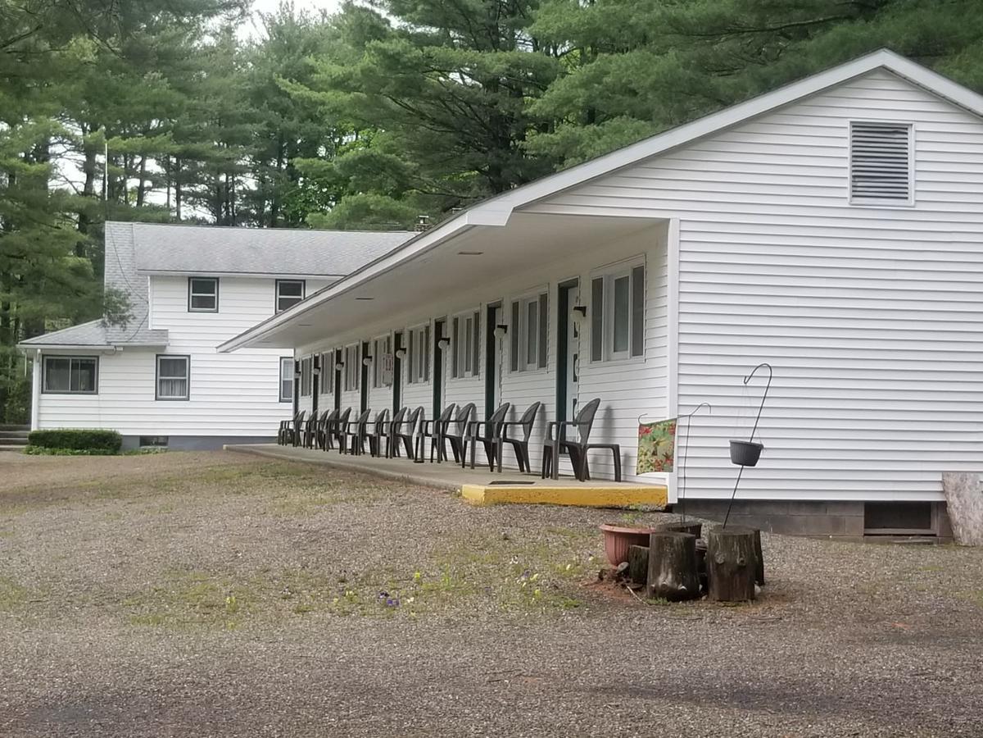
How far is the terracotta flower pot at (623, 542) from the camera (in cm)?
889.1
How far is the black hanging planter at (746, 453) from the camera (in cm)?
1077.3
